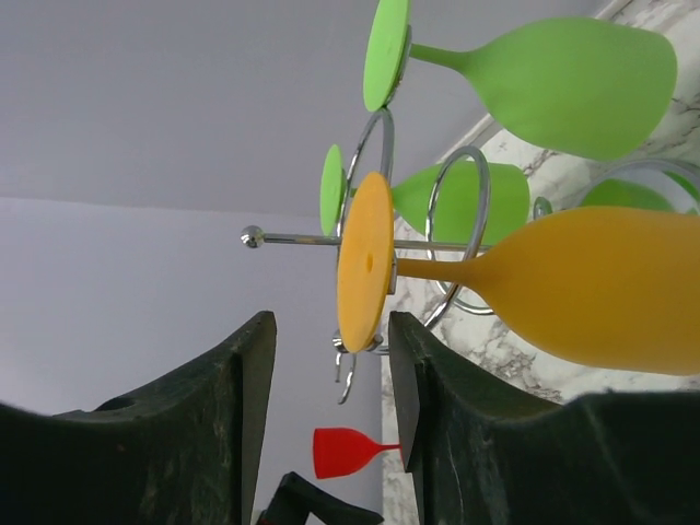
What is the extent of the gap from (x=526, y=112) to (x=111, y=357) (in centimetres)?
87.3

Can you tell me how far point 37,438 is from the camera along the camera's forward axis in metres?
0.039

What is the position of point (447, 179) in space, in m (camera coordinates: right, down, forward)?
(0.079, -0.070, 0.357)

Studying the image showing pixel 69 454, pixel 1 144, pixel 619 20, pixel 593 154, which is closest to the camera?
pixel 69 454

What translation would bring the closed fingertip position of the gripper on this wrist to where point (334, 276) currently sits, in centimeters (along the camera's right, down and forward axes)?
(-3.5, 0.9, 84.5)

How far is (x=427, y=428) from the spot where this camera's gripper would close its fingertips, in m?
0.068

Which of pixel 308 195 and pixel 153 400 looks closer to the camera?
pixel 153 400

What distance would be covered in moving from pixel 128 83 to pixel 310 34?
0.806 feet

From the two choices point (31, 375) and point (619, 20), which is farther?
point (31, 375)

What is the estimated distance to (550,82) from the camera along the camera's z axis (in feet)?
0.789

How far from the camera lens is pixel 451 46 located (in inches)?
18.34

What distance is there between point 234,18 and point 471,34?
245mm

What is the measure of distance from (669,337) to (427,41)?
393 mm

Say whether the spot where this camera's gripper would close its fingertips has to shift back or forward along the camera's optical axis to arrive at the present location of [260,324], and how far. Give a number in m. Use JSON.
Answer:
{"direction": "back", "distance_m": 0.023}

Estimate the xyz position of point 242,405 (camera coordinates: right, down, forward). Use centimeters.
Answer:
(-2.5, 3.3, 9.9)

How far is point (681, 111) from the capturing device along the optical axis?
31.7 centimetres

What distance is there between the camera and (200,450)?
72mm

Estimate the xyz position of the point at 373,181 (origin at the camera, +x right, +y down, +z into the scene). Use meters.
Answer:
(0.009, -0.033, 0.172)

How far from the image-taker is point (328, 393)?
0.931m

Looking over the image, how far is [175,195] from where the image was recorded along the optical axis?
86.9 centimetres

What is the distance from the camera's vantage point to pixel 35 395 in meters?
0.802

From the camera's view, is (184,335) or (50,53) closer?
(50,53)

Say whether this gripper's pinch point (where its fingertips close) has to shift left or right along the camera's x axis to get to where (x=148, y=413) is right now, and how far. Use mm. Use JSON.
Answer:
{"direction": "left", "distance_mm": 24}

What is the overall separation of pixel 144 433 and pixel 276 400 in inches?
35.48

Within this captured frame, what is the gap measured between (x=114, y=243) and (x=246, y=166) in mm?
365

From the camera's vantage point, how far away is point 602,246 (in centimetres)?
17.9

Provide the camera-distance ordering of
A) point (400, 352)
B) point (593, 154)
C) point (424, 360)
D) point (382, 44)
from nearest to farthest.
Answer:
point (424, 360) → point (400, 352) → point (382, 44) → point (593, 154)
